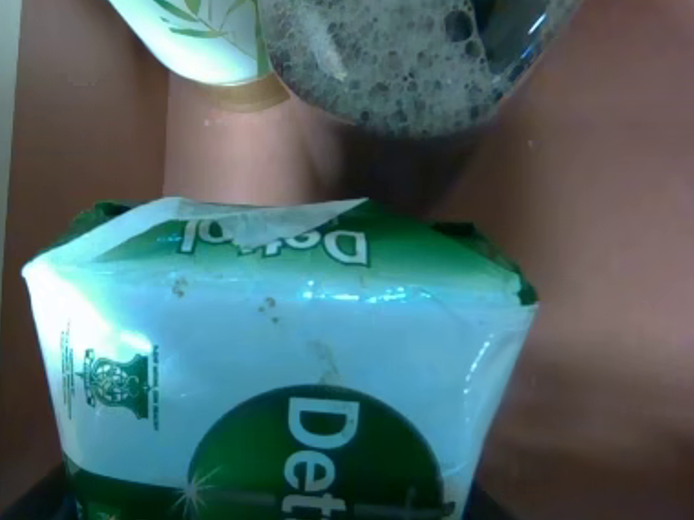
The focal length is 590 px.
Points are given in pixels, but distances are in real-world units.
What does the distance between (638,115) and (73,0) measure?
144 mm

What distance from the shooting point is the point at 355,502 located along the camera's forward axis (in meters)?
0.065

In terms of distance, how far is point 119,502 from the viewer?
0.065m

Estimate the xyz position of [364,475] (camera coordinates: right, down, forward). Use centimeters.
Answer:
(0.2, 2.3, 6.5)

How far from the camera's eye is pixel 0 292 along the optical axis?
0.307 ft

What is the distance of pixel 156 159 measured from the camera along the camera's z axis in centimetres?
16.6

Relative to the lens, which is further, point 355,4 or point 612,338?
point 612,338

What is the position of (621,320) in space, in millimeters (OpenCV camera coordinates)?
(72, 16, 167)

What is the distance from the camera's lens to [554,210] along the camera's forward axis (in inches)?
6.69

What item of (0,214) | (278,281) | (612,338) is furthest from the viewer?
(612,338)

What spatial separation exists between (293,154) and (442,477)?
123 mm

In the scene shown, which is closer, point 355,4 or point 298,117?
point 355,4

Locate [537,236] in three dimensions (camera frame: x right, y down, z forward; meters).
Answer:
(0.051, -0.006, 0.169)

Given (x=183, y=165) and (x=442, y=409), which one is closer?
(x=442, y=409)

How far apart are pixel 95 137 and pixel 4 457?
0.228 feet

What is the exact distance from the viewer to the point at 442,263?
0.065m

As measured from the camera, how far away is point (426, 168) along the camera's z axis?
0.172m

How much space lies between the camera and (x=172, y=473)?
64 mm

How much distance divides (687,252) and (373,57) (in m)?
0.127

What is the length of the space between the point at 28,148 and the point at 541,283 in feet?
0.430

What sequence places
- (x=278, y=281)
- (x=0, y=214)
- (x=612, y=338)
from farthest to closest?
(x=612, y=338)
(x=0, y=214)
(x=278, y=281)

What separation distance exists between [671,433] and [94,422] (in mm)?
154

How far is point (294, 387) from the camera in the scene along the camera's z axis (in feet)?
0.203
